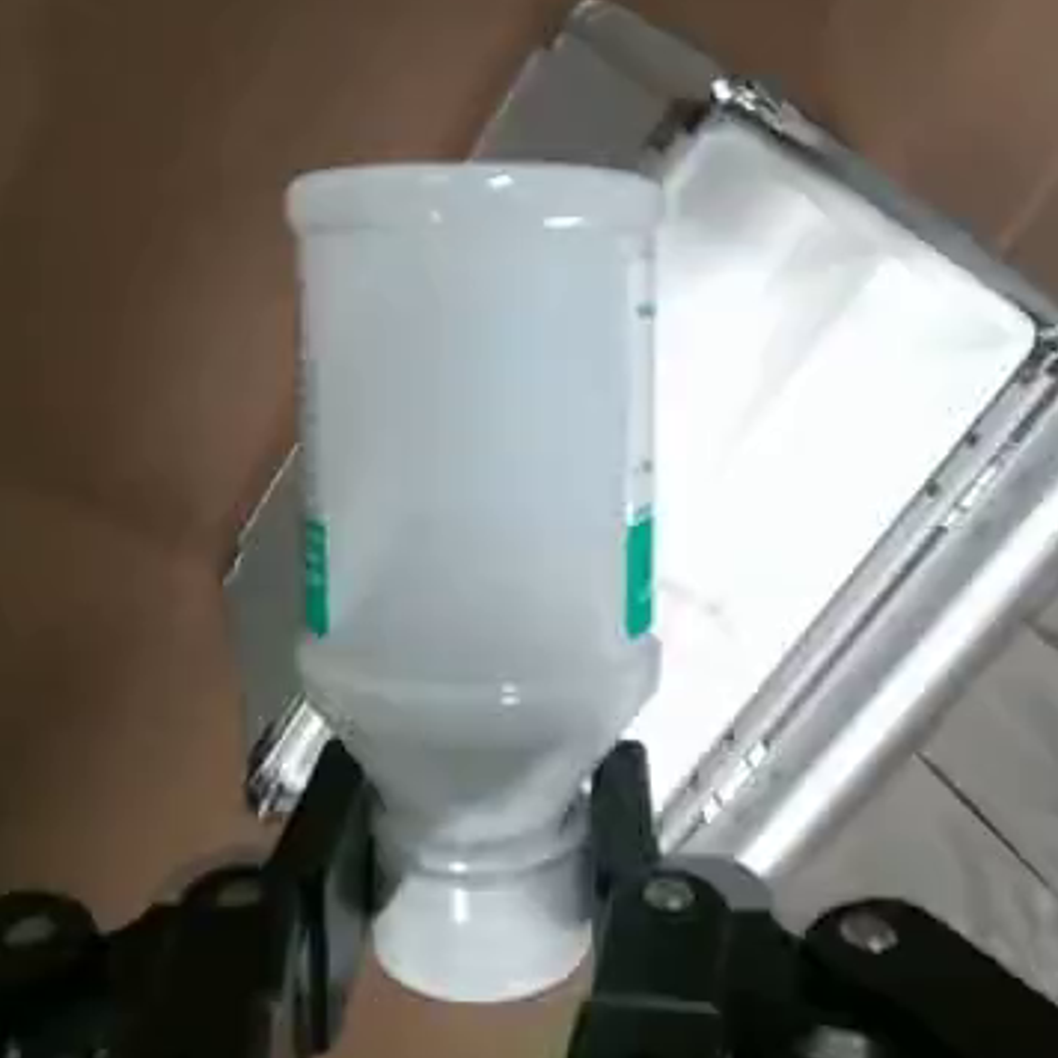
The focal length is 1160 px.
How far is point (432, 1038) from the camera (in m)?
0.64
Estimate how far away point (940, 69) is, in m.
0.43
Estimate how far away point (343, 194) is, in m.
0.12
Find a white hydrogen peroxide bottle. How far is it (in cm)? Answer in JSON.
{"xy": [474, 295], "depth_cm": 12.0}
